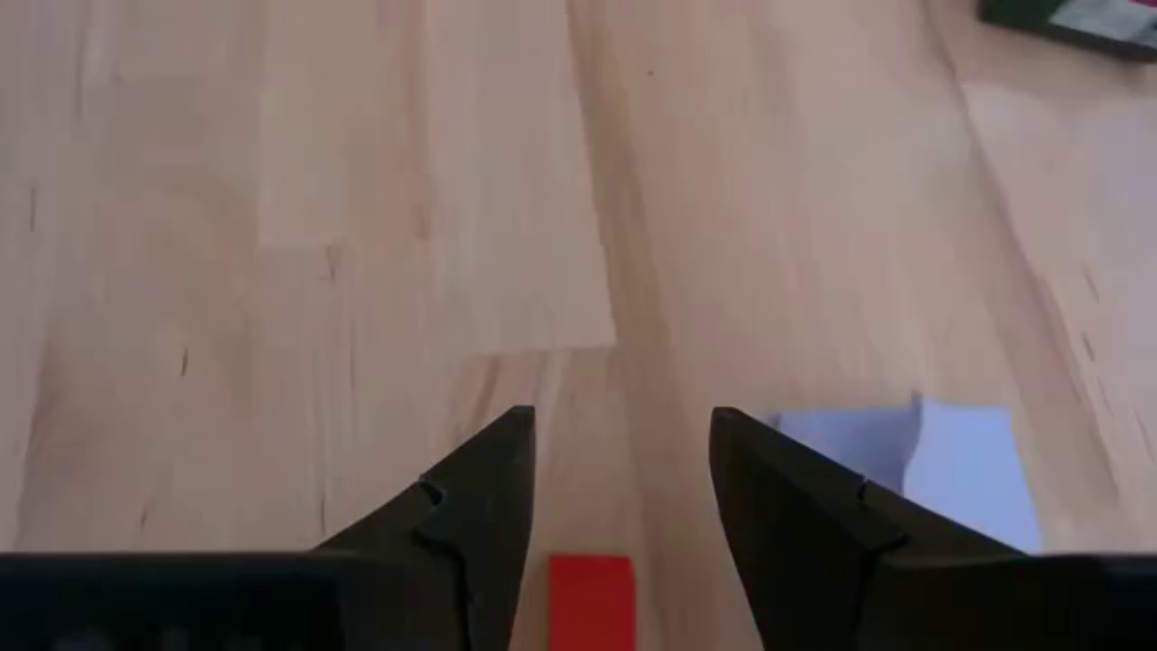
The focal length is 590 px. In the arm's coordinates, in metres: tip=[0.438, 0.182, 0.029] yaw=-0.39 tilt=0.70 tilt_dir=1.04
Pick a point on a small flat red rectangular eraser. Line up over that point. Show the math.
Small flat red rectangular eraser: at (592, 603)
Going straight down, the gripper lands at: (598, 457)
Gap right in the image ≈ -0.002 m
Gap up in the image ≈ -0.032 m
Image right, in the arm's axes = (cos(yaw), sin(yaw)) = (cos(-0.39), sin(-0.39)) = (0.925, -0.380)
Image up, in the arm's axes = (-sin(yaw), cos(yaw)) = (0.380, 0.925)
Move = gap right · image right + gap up · image up = -0.002 · (0.925, -0.380) + (-0.032) · (0.380, 0.925) = (-0.014, -0.029) m
Goal = tip + move = (0.438, 0.182) + (-0.014, -0.029) = (0.424, 0.153) m
Length of the move = √((-0.014)² + (-0.029)²) = 0.032 m
Lined up to begin with (within 0.02 m)? 0.032 ≥ 0.02, so no
